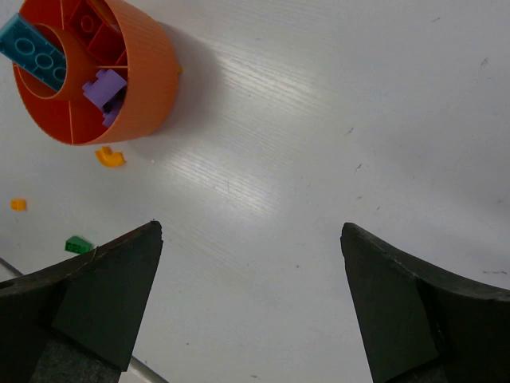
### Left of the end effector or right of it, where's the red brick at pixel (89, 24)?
Left.

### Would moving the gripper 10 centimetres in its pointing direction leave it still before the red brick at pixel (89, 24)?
Yes.

